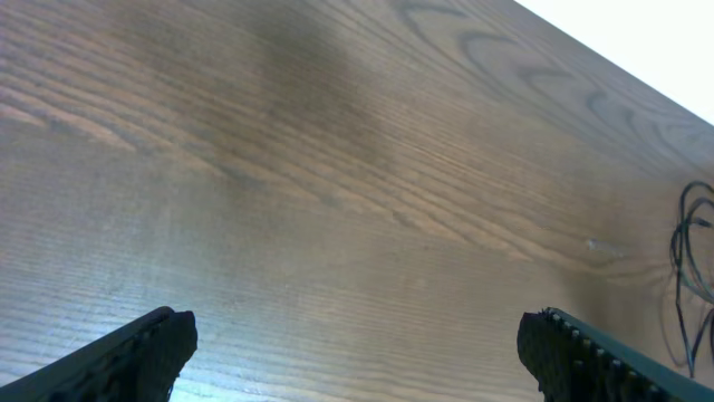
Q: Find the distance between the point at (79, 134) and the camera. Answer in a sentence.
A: It's 27.8 centimetres away.
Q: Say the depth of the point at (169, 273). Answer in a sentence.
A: The camera is 29.2 centimetres from the point at (169, 273).
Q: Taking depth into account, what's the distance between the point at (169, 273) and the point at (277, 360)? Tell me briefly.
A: About 11.9 centimetres apart.
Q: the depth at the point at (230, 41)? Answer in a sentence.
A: The point at (230, 41) sits about 33.4 centimetres away.
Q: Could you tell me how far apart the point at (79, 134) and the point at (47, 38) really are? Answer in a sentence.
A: It comes to 7.7 centimetres.
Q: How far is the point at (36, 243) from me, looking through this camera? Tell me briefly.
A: 26.0 centimetres, roughly.
